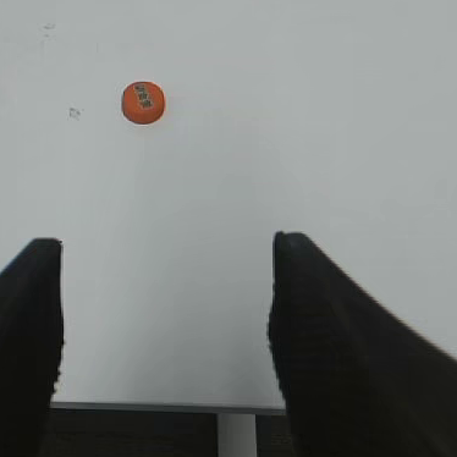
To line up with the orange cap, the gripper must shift left.
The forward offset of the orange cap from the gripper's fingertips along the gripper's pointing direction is 284 millimeters.
